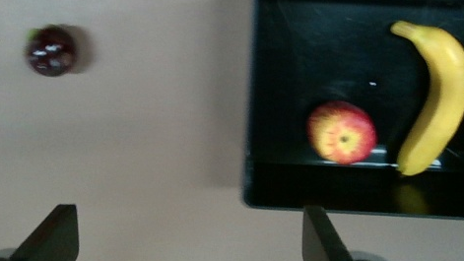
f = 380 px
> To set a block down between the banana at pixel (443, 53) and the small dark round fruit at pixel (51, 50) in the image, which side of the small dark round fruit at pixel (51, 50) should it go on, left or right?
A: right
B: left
A
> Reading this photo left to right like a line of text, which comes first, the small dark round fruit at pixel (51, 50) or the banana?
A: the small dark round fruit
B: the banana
A
